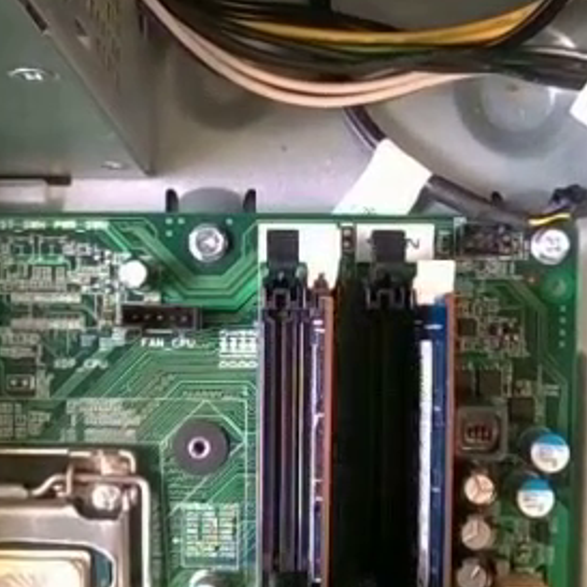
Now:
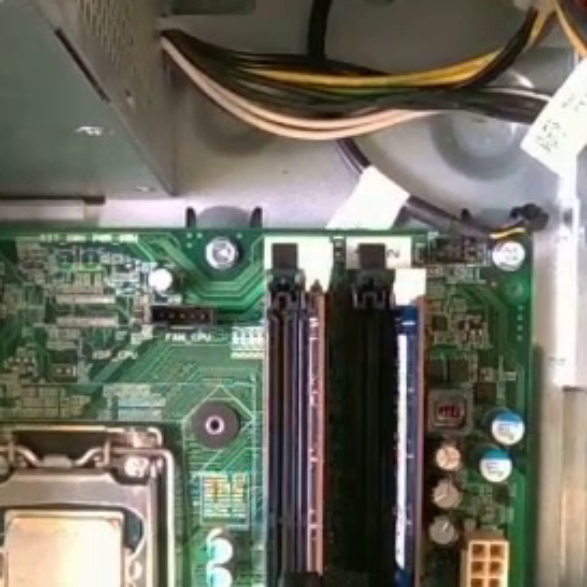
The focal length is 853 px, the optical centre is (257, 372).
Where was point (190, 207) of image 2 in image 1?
[171, 189]
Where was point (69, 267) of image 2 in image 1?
[26, 259]
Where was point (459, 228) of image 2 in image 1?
[491, 214]
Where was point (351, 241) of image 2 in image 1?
[362, 229]
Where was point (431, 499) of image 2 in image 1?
[459, 539]
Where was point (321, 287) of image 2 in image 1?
[327, 283]
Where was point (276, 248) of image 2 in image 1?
[272, 236]
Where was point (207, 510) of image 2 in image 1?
[190, 549]
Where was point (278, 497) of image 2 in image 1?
[274, 533]
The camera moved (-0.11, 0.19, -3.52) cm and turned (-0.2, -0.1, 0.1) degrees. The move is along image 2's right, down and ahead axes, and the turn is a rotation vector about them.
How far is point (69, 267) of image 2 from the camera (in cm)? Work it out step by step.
Same point in image 1: (26, 259)
Lens distortion: small
With the camera's turn undone = (26, 259) rotated by (0.2, 0.1, -0.1) degrees = (27, 256)
Parallax in x = 27 − 69 = -42 px
Pixels from centre = 27 − 257 = -230 px
Depth = (focal length × move right − pixels from centre × move ahead) / parallax = (853 × (-0.11) − (-230) × (-3.52)) / (-42) = (-93.83 − 809.6) / (-42) = -903.43 / (-42) = 21.5 cm
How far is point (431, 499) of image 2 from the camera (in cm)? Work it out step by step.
Same point in image 1: (459, 539)
Lens distortion: small
With the camera's turn undone = (459, 539) rotated by (0.2, 0.1, -0.1) degrees = (461, 536)
Parallax in y = 536 − 499 = 37 px
Pixels from centre = 536 − 372 = 164 px
Depth = (focal length × move down − pixels from centre × move ahead) / parallax = (853 × 0.19 − 164 × (-3.52)) / 37 = (162.07 − (-577.28)) / 37 = 739.35 / 37 = 20.0 cm
